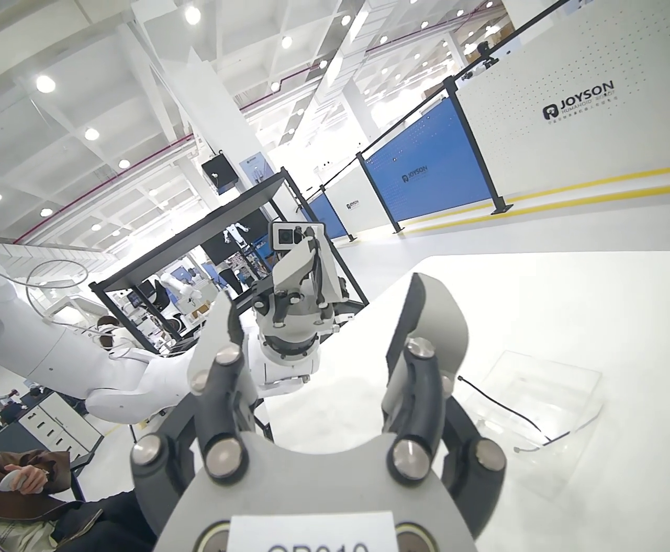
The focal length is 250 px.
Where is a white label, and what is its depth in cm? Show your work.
Position in the image: (370, 531)
Opposite edges: (230, 531), (394, 531)
Apparent size = 394 − 230 = 164 px
Actual size ≈ 3.1 cm
Depth = focal length × actual size ÷ apparent size = 250 × 3.1 ÷ 164 = 4.7 cm
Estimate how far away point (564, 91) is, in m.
1.35
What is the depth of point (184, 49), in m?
2.81
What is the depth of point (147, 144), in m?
3.96
